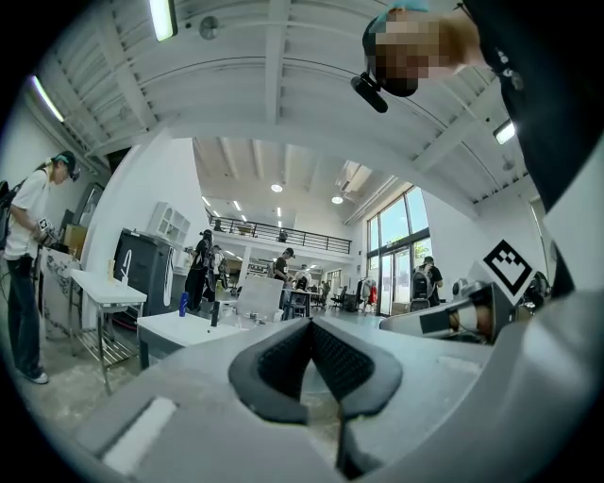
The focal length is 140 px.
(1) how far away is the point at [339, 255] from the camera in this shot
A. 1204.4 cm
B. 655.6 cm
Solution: B. 655.6 cm
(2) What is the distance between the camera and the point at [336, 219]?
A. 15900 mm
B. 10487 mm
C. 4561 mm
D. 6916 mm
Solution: D. 6916 mm
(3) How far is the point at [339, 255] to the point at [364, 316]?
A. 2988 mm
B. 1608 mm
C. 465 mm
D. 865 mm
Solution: A. 2988 mm
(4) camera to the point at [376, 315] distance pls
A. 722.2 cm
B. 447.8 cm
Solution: B. 447.8 cm
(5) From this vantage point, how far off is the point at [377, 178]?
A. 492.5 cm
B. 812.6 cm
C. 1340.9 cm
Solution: A. 492.5 cm
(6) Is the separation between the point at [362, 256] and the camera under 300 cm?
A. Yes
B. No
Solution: B. No
